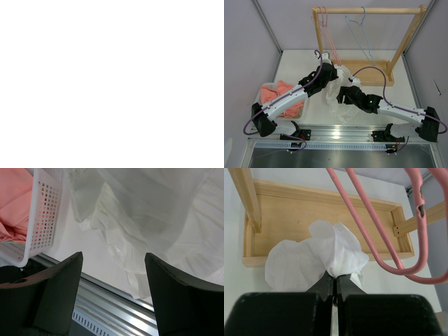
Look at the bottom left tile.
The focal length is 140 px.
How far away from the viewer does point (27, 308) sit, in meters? Its depth is about 0.061 m.
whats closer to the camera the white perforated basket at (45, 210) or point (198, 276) That would be point (198, 276).
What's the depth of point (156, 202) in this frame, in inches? Looks like 10.8 in.
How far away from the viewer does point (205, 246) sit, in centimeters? Maybe 24.2 cm.
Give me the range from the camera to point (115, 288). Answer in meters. Its depth is about 0.336 m.
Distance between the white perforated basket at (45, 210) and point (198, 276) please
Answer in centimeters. Straight line: 36.6 cm.
